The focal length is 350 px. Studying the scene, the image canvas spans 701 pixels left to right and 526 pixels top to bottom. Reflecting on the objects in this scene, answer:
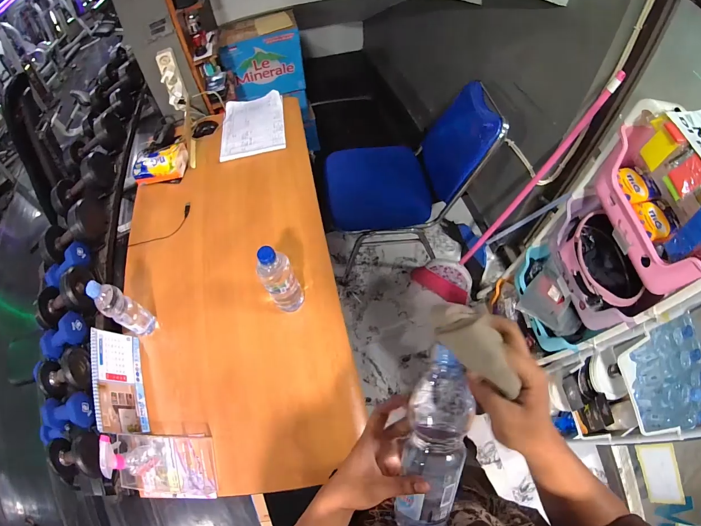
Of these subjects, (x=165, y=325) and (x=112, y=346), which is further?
(x=165, y=325)

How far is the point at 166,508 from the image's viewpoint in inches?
49.37

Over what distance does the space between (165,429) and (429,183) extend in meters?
1.250

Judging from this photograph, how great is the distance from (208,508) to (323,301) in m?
1.336

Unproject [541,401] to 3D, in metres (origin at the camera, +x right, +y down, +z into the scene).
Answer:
(0.167, 0.122, 0.253)

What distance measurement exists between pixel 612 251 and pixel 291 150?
104.4 cm

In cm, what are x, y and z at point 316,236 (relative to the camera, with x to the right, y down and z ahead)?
(-8.7, -6.9, 89.4)

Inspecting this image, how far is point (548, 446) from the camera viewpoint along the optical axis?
10.18 inches

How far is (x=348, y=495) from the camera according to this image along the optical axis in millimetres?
304

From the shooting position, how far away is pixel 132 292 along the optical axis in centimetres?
85.2

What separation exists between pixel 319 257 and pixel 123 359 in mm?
575

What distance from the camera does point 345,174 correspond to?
141.8 centimetres

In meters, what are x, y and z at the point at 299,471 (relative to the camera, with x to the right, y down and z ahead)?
(-0.114, 0.426, 0.613)

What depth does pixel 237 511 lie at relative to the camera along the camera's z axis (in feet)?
4.152

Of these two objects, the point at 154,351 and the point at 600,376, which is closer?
the point at 154,351

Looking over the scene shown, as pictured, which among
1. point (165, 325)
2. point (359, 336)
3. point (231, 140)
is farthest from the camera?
point (359, 336)

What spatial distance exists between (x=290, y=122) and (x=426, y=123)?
134.0cm

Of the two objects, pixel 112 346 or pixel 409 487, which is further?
pixel 112 346

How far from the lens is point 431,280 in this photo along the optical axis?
1.699m

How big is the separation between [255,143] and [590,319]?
1.182 meters

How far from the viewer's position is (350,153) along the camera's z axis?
1.450 m

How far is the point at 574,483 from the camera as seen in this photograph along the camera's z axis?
25.5 centimetres

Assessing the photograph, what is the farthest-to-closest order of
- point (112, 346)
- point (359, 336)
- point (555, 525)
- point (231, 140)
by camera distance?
1. point (359, 336)
2. point (231, 140)
3. point (112, 346)
4. point (555, 525)
